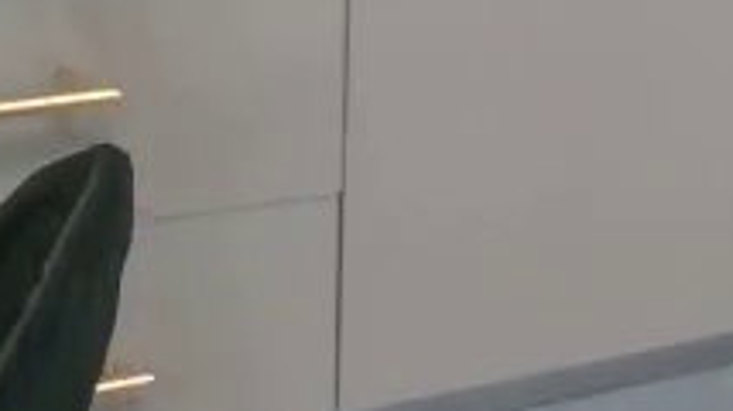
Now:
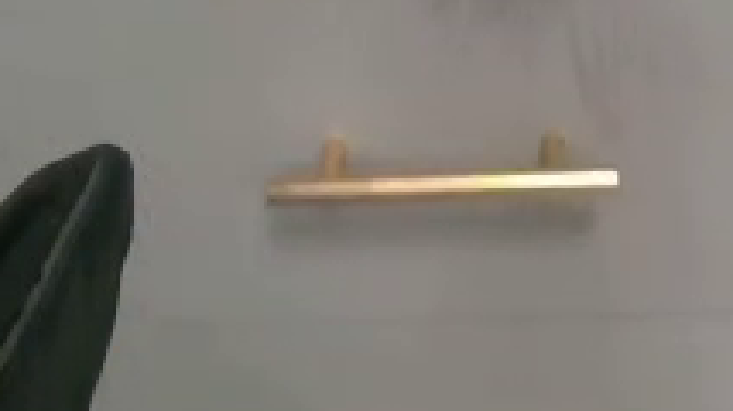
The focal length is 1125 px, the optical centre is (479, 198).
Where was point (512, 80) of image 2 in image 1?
[19, 20]
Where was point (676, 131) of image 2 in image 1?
[165, 55]
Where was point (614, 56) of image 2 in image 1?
out of view
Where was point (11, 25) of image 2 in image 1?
out of view
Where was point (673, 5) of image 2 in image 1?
out of view
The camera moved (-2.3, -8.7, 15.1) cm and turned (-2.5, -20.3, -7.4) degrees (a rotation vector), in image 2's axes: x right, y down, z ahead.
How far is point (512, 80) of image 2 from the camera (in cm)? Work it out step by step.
In image 1: (19, 20)
Lens distortion: small
With the camera's turn undone = (19, 20) rotated by (2.5, 20.3, 7.4) degrees = (466, -46)
Shift in y = -46 − 80 = -126 px
Pixels from centre = -46 − 198 = -244 px
Depth = (focal length × move down − pixels from centre × move ahead) ÷ shift = (1125 × (-8.7) − (-244) × 15.1) ÷ (-126) = (-9787.5 − (-3684.4)) ÷ (-126) = -6103.1 ÷ (-126) = 48.4 cm
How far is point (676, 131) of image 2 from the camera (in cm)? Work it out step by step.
In image 1: (165, 55)
Lens distortion: small
With the camera's turn undone = (165, 55) rotated by (2.5, 20.3, 7.4) degrees = (593, -3)
Shift in y = -3 − 131 = -134 px
Pixels from centre = -3 − 198 = -201 px
Depth = (focal length × move down − pixels from centre × move ahead) ÷ shift = (1125 × (-8.7) − (-201) × 15.1) ÷ (-134) = (-9787.5 − (-3035.1)) ÷ (-134) = -6752.4 ÷ (-134) = 50.4 cm
